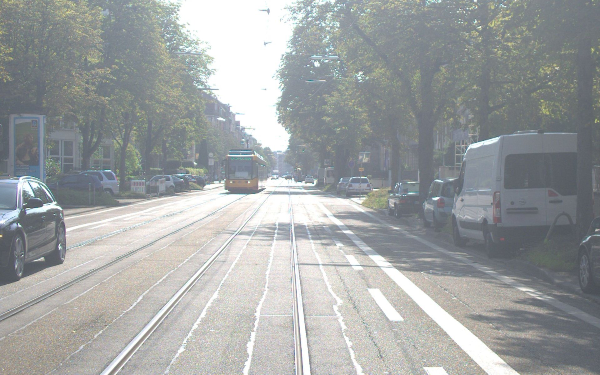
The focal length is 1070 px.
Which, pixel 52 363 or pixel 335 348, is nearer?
pixel 52 363

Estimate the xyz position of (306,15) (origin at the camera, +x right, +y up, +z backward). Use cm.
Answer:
(30, 632, -4046)

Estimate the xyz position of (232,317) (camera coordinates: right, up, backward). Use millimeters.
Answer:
(-694, -1408, -11333)

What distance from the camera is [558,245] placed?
18453 millimetres

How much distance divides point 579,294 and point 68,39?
115ft

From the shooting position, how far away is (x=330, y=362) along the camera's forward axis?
854 centimetres

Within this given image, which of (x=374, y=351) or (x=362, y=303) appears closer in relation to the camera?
(x=374, y=351)

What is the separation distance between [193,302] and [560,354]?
467 centimetres

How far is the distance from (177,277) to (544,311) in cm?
540

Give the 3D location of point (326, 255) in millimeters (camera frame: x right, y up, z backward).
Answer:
(544, -1339, -20183)

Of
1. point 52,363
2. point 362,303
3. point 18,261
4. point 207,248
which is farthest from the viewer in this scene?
point 207,248

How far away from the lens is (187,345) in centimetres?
923

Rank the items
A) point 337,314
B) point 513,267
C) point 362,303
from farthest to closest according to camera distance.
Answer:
point 513,267
point 362,303
point 337,314

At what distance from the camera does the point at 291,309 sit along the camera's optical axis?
470 inches

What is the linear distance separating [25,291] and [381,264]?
6.80m

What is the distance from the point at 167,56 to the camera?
201 ft

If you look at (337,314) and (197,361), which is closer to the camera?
(197,361)

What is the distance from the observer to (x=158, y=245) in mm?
22213

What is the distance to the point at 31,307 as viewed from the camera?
39.6ft

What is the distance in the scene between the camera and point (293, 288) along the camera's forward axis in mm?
14111

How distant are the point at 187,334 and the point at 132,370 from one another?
74.4 inches

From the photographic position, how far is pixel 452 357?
897 centimetres

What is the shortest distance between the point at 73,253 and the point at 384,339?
31.4ft
